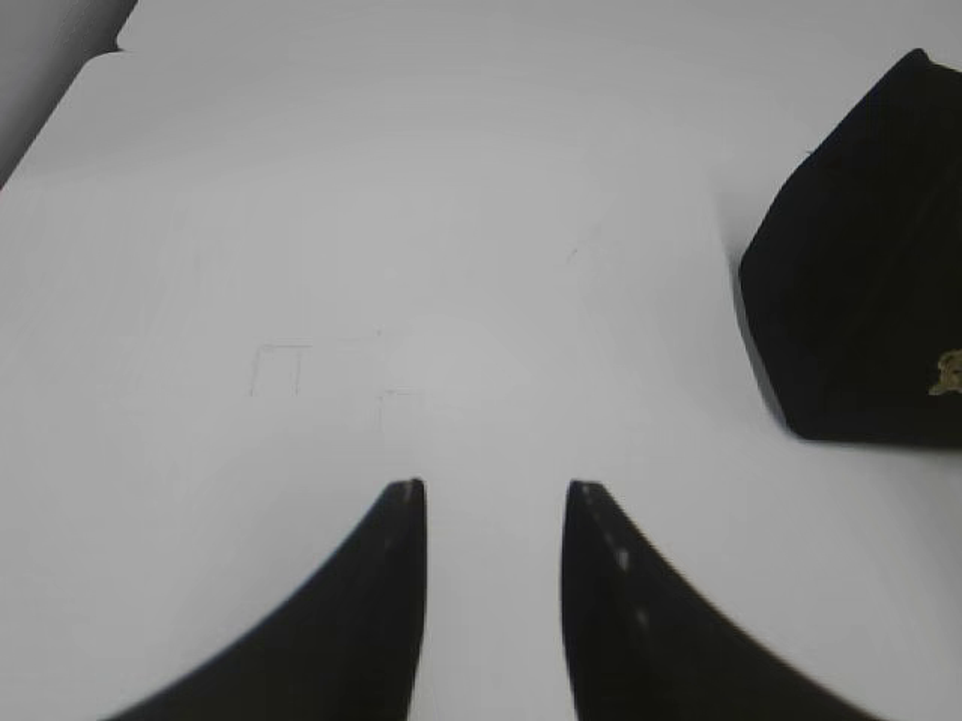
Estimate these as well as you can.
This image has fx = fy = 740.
Query: With respect to the gripper, is the black bag at x=865, y=256 located on the left or on the right?
Result: I'm going with right.
Query: Depth estimate for the black bag at x=865, y=256, please.
Result: Around 33.0 cm.
